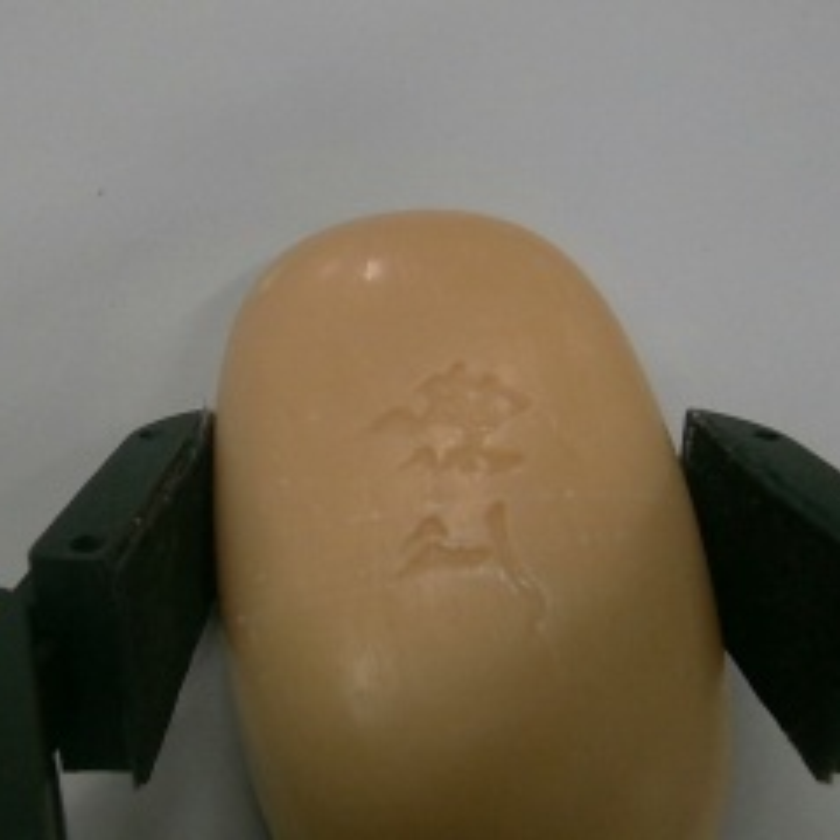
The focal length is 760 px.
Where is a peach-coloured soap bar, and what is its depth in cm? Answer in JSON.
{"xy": [467, 600], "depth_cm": 7.1}
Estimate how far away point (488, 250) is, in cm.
9.3
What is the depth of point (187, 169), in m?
0.135
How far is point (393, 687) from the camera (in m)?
0.069
